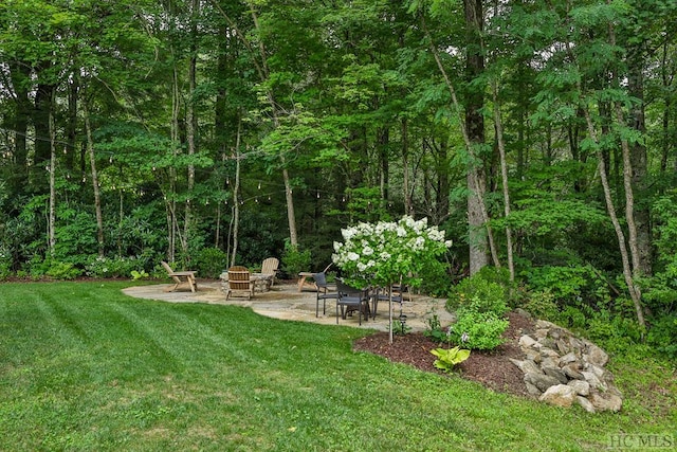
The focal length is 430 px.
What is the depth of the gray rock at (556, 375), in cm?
496.9
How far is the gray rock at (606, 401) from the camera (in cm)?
460.5
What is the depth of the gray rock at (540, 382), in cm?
475.0
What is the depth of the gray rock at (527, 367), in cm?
498.8
